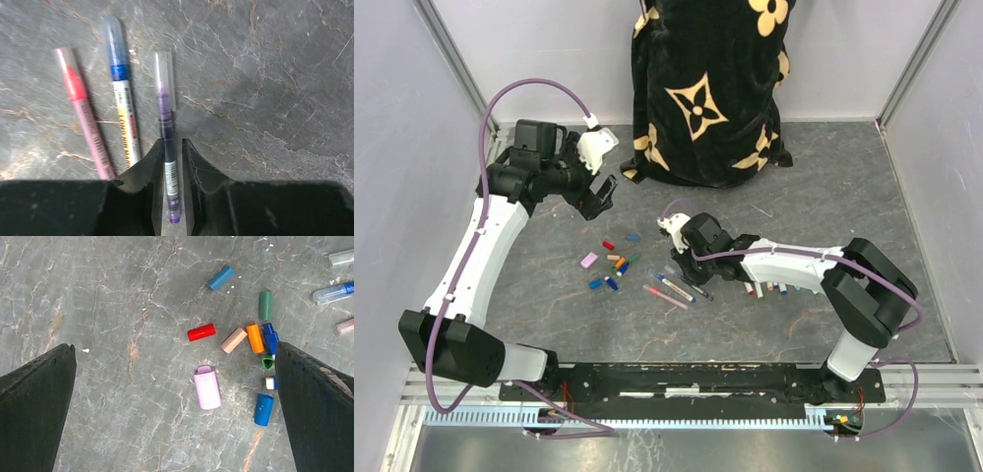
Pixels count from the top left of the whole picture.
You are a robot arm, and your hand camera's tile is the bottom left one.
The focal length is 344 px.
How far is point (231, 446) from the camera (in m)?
0.381
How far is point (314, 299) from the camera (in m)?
0.360
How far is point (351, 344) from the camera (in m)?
0.360
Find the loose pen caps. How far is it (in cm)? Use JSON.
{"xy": [234, 340], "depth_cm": 36.8}
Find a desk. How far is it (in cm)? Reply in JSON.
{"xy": [35, 258], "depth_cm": 40.9}
